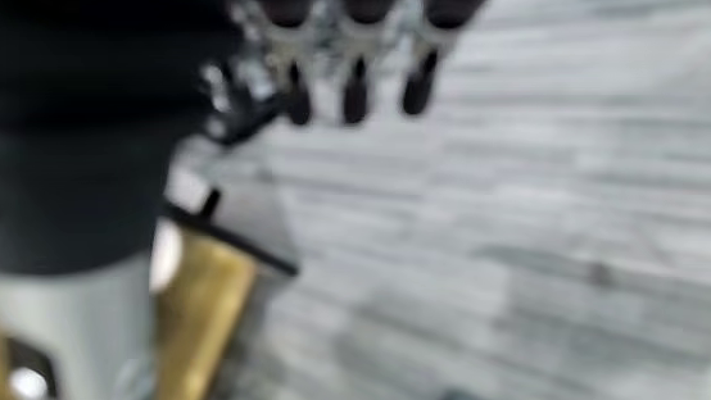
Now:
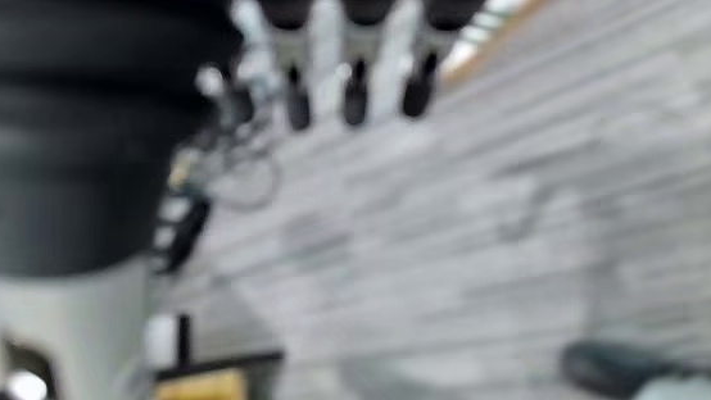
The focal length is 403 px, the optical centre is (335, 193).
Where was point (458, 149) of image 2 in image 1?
[477, 165]
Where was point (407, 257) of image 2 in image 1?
[391, 246]
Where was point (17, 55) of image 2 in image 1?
on the gripper
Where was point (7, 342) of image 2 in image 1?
on the gripper
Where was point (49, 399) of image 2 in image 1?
on the gripper
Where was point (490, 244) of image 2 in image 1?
[471, 260]
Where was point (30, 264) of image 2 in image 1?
on the gripper
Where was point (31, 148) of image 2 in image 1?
on the gripper
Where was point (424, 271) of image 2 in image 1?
[401, 264]
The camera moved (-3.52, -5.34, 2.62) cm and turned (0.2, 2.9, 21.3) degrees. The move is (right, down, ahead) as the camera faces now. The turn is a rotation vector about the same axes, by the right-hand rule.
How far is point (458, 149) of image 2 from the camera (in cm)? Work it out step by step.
Match in image 1: (477, 165)
Lens distortion: small
Corrected for the turn = (477, 165) rotated by (-0.2, -2.9, -21.3) degrees = (436, 122)
Parallax in y = 122 - 149 = -27 px
Pixels from centre = 122 - 193 = -71 px
Depth = (focal length * move down - pixels from centre * move ahead) / parallax = (403 * (-5.34) - (-71) * 2.62) / (-27) = (-2152.02 - (-186.02)) / (-27) = -1966 / (-27) = 72.8 cm
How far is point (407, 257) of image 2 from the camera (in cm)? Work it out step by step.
Match in image 1: (391, 246)
Lens distortion: small
Corrected for the turn = (391, 246) rotated by (-0.2, -2.9, -21.3) degrees = (386, 227)
Parallax in y = 227 - 257 = -30 px
Pixels from centre = 227 - 193 = 34 px
Depth = (focal length * move down - pixels from centre * move ahead) / parallax = (403 * (-5.34) - 34 * 2.62) / (-30) = (-2152.02 - 89.08) / (-30) = -2241.1 / (-30) = 74.7 cm
